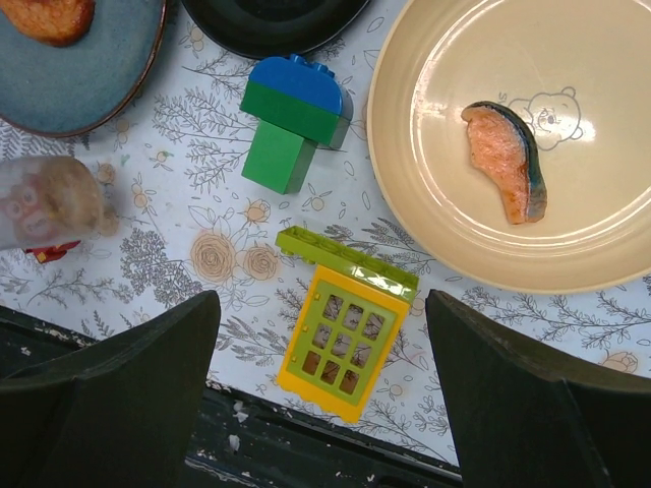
> If only the right half of the picture were kept, would the part of the cream plate near (568, 63) be cropped out?
No.
> Which half of the frame is the worse place to drop a tool that must not touch the part of the cream plate near (568, 63), left or right?
Right.
